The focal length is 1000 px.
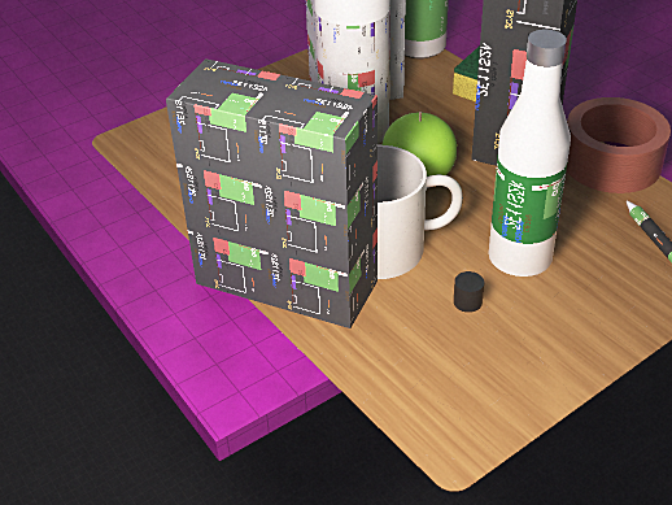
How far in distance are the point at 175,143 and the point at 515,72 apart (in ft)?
1.146

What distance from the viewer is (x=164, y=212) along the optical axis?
3.298 ft

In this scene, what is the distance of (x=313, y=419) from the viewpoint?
1.756 metres

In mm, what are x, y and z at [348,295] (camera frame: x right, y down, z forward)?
(10, 36, 850)

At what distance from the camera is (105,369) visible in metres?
1.858

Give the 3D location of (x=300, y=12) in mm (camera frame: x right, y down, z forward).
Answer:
(-47, -314, 1305)

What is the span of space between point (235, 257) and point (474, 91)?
1.295 feet

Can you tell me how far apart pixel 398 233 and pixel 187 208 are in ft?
0.615

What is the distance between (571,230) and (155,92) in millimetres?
513

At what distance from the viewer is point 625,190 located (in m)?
1.005

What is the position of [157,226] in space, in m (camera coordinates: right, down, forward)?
(-0.176, -0.026, 0.990)

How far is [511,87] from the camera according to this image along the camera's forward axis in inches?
38.47

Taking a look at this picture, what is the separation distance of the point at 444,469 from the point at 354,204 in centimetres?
21.8

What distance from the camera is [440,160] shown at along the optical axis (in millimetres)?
983

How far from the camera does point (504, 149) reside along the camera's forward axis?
847 millimetres

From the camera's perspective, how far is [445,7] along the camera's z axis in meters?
1.176

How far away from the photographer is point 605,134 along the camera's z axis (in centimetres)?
106.7
